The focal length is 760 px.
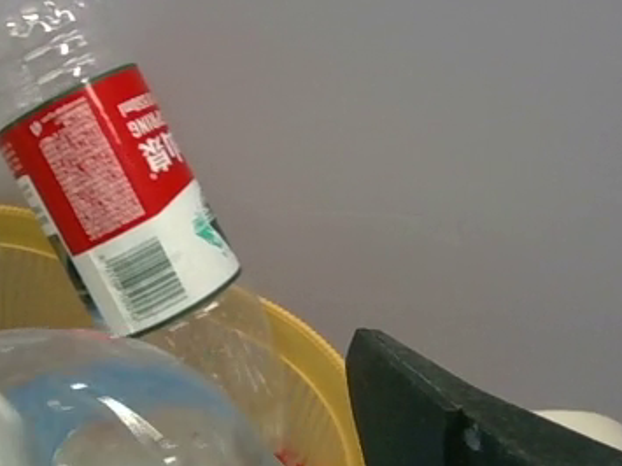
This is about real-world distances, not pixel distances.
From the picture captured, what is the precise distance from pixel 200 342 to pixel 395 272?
0.160 meters

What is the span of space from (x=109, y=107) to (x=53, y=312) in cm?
12.9

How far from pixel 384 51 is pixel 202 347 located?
6.21 inches

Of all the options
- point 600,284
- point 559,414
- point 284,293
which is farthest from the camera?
point 600,284

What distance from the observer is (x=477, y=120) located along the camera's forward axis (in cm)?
39.1

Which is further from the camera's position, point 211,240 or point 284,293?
point 284,293

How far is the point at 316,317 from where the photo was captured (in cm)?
44.3

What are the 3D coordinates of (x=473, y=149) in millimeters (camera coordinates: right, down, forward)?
(78, -41, 400)

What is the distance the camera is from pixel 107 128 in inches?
10.64

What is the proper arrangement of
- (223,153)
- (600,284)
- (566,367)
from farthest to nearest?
(566,367) → (600,284) → (223,153)

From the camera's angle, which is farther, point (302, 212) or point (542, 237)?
point (542, 237)

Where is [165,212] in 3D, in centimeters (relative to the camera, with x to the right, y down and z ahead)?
(-5.4, -0.7, 27.6)

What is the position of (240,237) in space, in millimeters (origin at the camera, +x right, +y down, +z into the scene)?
(-37, 2, 397)

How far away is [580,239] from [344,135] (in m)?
0.160

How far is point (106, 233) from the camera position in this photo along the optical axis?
269 millimetres

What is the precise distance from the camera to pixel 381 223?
0.412 metres

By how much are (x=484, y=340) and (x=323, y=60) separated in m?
0.220

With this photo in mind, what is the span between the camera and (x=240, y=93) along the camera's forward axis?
35.0cm

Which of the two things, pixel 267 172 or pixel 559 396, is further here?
pixel 559 396

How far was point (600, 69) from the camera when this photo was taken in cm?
39.5

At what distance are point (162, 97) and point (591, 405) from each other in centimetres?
37.5

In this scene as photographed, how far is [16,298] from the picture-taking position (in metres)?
0.350

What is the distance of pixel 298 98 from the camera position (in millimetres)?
358
